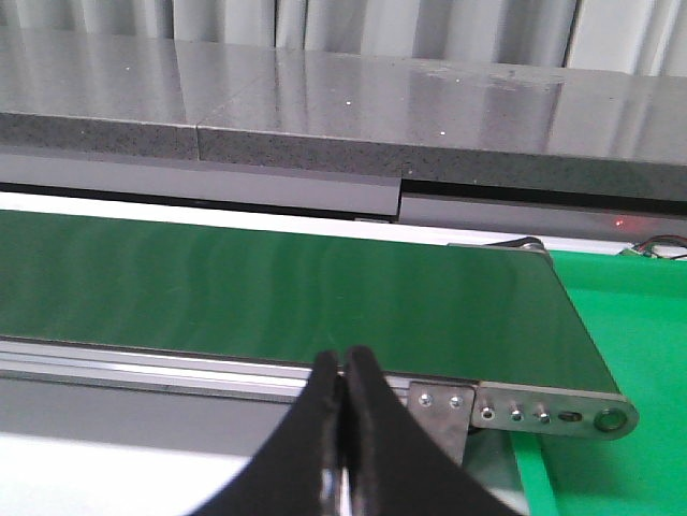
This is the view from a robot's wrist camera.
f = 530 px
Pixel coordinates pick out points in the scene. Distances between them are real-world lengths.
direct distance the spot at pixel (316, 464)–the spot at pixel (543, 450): 30.0 cm
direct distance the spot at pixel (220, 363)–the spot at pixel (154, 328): 4.8 cm
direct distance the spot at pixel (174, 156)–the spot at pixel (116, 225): 18.1 cm
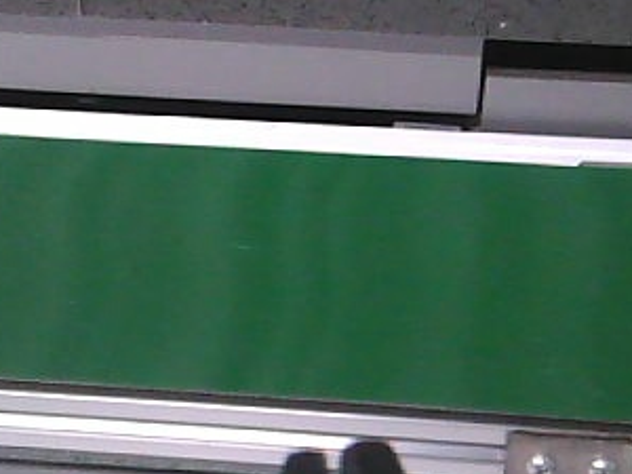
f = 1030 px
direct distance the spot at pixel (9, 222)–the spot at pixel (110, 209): 3.4 cm
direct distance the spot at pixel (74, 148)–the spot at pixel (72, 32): 19.9 cm
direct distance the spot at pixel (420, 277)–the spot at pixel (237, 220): 7.1 cm
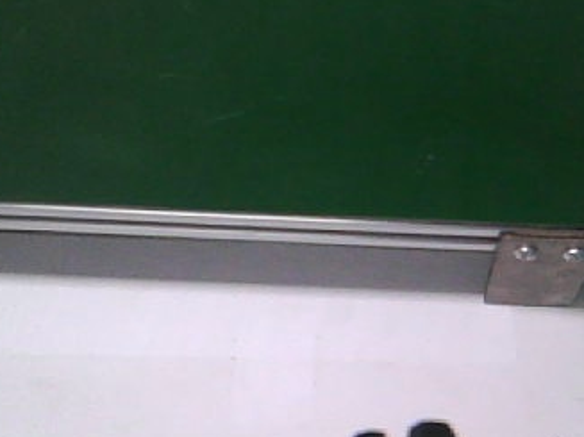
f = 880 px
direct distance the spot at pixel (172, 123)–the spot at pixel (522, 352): 15.3 cm
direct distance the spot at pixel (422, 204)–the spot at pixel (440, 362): 8.0 cm
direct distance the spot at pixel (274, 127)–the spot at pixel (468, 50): 7.1 cm
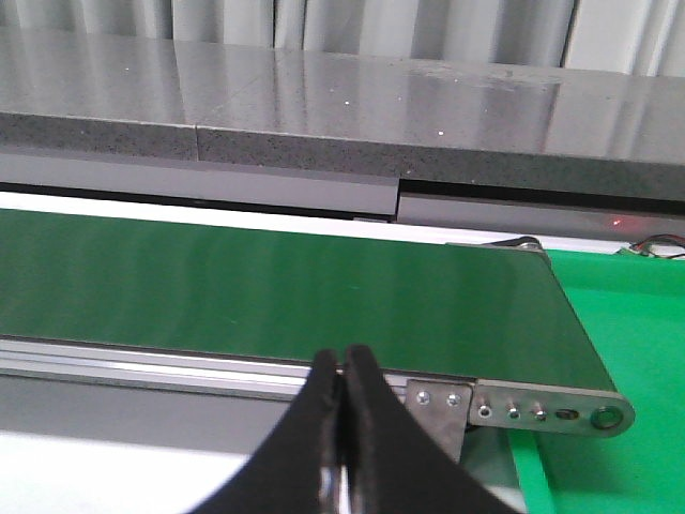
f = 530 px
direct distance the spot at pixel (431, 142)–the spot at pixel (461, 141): 3.4 cm
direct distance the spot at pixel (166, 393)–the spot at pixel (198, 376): 8.4 cm
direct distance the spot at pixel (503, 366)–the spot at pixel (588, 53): 97.0 cm
